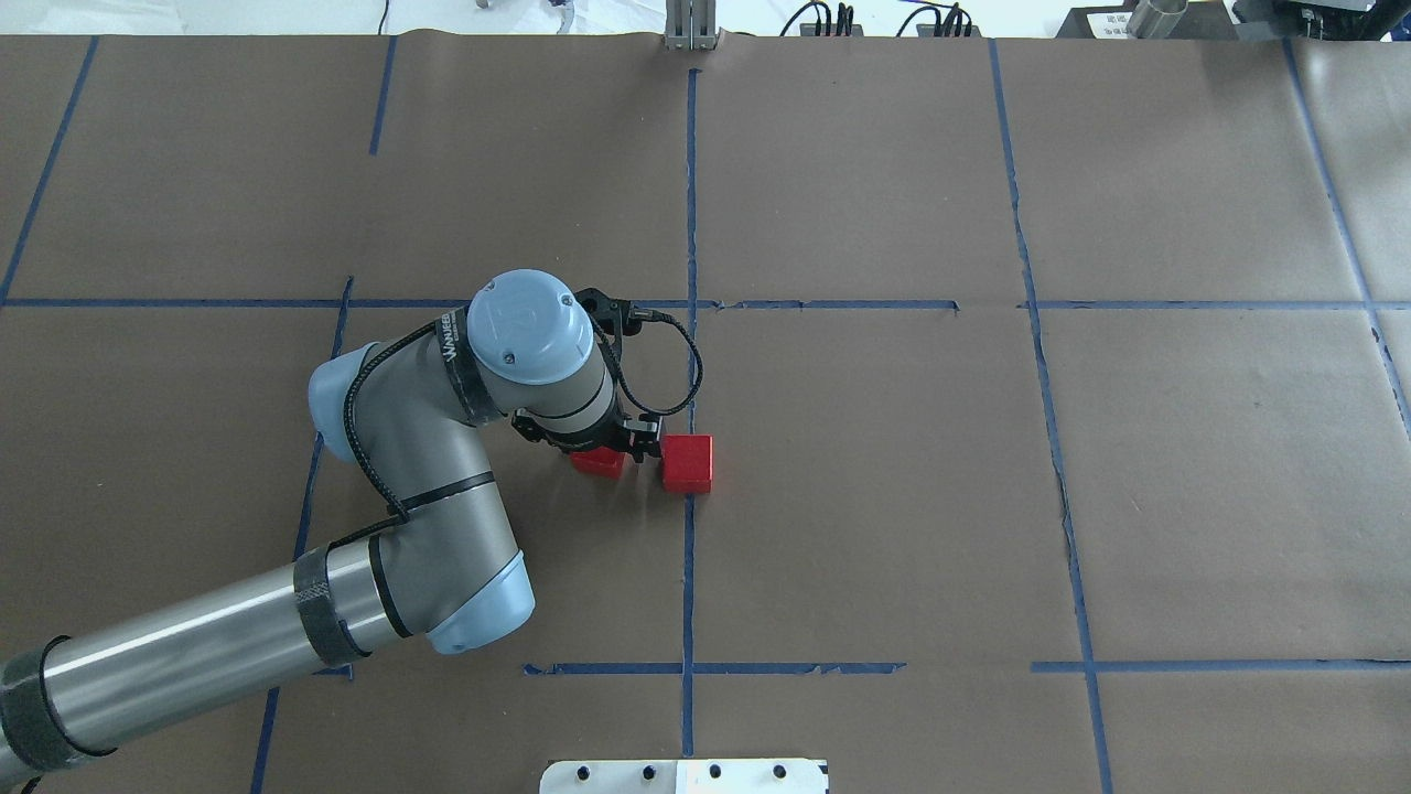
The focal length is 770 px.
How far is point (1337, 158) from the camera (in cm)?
97.8
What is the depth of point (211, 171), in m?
0.96
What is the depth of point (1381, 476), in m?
0.83
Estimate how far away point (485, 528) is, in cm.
52.9
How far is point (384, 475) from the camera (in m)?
0.52
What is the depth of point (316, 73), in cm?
101.7
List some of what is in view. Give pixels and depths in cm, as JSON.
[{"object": "aluminium profile post", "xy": [690, 25], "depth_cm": 99.2}, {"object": "metal cup", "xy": [1151, 19], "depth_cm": 107.5}]
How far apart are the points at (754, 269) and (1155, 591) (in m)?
0.55
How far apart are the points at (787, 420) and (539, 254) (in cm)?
35.8
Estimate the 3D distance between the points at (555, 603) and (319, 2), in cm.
102.8
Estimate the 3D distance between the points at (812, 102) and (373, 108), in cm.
56.6
